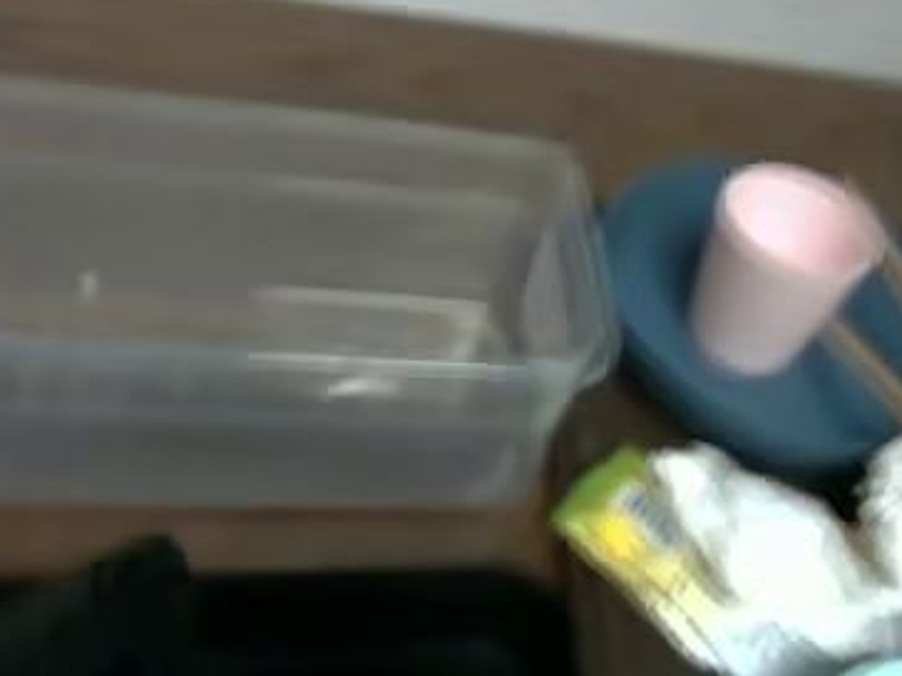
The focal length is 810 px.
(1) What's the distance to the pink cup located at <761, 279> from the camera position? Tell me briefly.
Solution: Depth: 353 mm.
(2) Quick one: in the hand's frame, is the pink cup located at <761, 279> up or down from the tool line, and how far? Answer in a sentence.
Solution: You'd move 77 mm down.
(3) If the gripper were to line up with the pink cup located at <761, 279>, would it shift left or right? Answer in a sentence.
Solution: For the pink cup located at <761, 279>, it's right.
